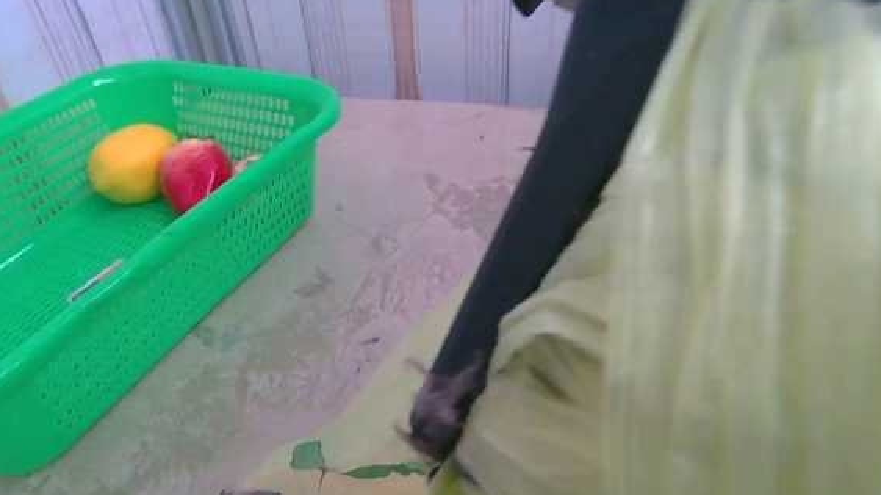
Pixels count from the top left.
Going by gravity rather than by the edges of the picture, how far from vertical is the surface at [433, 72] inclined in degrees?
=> Around 2°
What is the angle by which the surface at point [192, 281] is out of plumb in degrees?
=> Around 15°
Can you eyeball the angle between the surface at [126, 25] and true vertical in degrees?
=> Around 1°
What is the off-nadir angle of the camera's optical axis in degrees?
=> Around 53°
